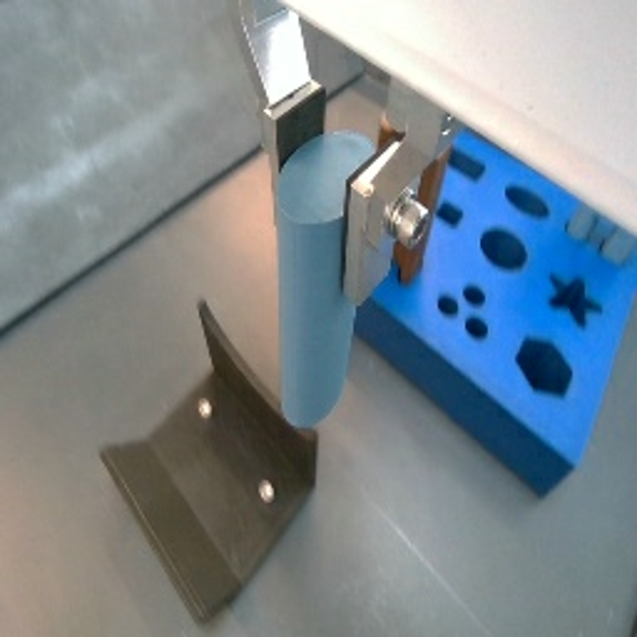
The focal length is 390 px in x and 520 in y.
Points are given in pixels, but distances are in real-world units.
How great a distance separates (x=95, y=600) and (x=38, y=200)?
0.291 meters

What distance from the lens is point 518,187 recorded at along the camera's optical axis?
1.339 ft

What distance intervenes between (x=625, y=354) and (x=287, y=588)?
1.164ft

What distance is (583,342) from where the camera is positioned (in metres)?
0.315

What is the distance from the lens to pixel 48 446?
0.319 meters

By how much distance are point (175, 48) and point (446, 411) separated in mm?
427

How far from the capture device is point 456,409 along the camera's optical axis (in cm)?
32.6

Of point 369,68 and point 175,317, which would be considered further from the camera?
point 369,68

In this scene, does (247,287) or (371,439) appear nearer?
(371,439)

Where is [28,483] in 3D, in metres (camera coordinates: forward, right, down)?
(0.305, -0.224, 0.099)

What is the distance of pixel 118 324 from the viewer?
14.83 inches

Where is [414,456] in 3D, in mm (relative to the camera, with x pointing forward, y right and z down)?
(321, 85, 86)

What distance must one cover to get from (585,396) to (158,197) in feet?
1.436

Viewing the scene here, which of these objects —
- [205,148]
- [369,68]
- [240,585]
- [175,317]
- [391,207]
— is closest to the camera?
[391,207]

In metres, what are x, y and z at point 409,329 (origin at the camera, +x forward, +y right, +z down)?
(0.321, 0.081, 0.007)

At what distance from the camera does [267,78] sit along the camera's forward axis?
122 millimetres

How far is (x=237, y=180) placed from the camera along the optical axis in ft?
1.576

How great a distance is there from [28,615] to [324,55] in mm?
575

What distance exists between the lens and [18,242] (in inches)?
14.80

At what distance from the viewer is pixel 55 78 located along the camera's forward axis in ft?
1.298

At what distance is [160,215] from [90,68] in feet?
0.436

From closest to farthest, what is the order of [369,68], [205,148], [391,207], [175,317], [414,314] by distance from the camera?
[391,207] < [414,314] < [175,317] < [205,148] < [369,68]

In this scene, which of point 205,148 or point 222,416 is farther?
point 205,148
